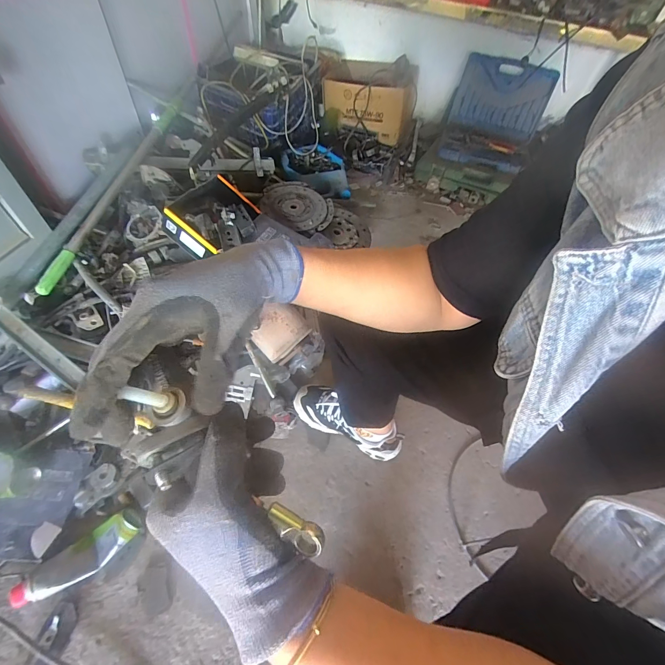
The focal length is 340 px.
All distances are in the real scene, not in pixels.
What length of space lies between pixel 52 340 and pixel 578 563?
0.958 m

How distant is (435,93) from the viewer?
1590 millimetres

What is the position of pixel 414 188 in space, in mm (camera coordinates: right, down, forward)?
(342, -599, 1422)

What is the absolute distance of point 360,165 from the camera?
143.5 centimetres

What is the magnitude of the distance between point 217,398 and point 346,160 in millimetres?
1428

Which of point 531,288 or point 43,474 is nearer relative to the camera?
point 531,288

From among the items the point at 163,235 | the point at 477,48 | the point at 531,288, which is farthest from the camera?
the point at 477,48

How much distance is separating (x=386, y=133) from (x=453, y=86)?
1.193 ft

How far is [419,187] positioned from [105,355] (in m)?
1.460

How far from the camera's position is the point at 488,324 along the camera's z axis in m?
0.366

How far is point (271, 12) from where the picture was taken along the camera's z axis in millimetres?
1483

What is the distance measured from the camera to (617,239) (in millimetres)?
167

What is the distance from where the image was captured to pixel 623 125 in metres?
0.183

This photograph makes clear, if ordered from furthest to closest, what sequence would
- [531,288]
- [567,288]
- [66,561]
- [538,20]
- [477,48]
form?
[477,48], [538,20], [66,561], [531,288], [567,288]

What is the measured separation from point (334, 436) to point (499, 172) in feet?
4.054

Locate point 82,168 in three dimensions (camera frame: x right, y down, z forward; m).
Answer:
(-0.707, -0.464, 0.966)

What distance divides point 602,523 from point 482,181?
1438 mm

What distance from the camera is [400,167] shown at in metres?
1.470

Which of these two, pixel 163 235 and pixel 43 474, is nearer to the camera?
pixel 43 474

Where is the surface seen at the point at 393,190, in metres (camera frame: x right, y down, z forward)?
(0.257, -0.593, 1.429)

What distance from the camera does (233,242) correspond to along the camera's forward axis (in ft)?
2.994

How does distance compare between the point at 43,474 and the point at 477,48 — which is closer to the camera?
the point at 43,474

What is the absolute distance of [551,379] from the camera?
213 mm
